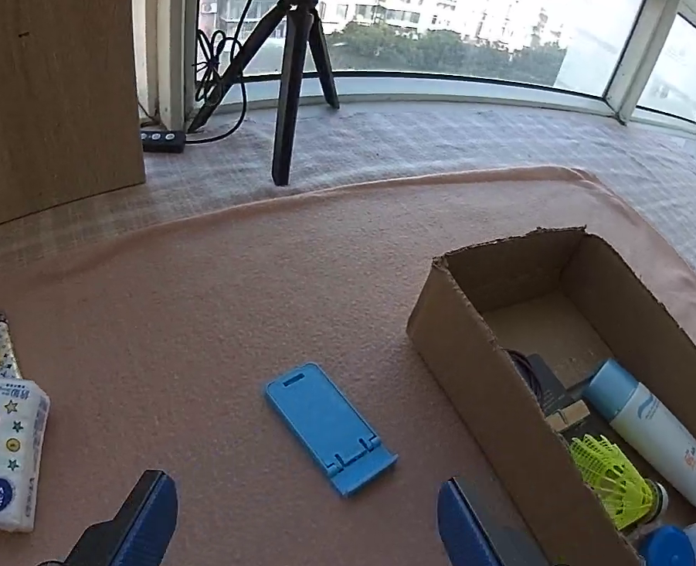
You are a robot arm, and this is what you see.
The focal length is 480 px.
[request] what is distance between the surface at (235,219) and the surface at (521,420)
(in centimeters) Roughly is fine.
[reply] Just about 25 cm.
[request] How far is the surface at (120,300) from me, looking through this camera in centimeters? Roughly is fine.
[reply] The camera is 29 cm from the surface at (120,300).
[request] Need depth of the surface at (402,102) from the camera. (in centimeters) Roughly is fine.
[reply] The camera is 61 cm from the surface at (402,102).
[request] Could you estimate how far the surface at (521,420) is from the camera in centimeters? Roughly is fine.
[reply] Somewhere near 22 cm.
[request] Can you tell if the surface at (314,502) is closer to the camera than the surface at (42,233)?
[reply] yep
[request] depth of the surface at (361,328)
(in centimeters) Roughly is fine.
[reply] Somewhere near 31 cm.
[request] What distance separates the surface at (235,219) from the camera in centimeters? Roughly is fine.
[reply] I'd say 36 cm.
